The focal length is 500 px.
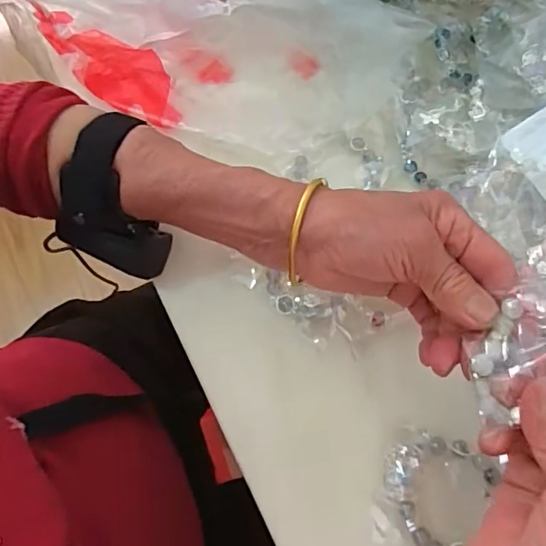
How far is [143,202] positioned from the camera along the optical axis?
0.946 ft

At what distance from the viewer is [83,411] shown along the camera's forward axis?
1.275 ft

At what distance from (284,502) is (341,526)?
3.3 centimetres

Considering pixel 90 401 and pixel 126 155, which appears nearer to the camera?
pixel 126 155

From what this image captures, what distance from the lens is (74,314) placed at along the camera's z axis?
557 mm

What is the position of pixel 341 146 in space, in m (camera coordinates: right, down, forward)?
(0.052, -0.097, 0.361)

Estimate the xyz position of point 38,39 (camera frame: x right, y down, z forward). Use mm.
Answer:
(-184, -187, 387)

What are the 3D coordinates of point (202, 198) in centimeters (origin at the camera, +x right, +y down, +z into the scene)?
(-3.7, -4.3, 27.5)

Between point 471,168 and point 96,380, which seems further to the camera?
point 96,380

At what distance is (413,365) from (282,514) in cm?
11.2

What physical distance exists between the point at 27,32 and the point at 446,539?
452mm

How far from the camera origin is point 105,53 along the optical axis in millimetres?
339

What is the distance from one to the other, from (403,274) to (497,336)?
5.4 cm

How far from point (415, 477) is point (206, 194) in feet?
0.65

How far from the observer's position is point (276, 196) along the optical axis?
25.7cm

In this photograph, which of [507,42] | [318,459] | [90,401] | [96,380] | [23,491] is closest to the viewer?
[23,491]

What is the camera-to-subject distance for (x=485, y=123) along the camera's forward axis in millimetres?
334

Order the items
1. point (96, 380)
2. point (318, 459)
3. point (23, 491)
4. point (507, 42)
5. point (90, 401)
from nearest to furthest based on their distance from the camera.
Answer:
point (23, 491) < point (318, 459) < point (507, 42) < point (90, 401) < point (96, 380)

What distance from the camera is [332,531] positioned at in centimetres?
29.7

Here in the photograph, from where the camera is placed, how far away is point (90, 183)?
28.8 cm

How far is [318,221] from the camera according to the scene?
0.25 meters

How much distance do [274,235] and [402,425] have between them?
14.1cm
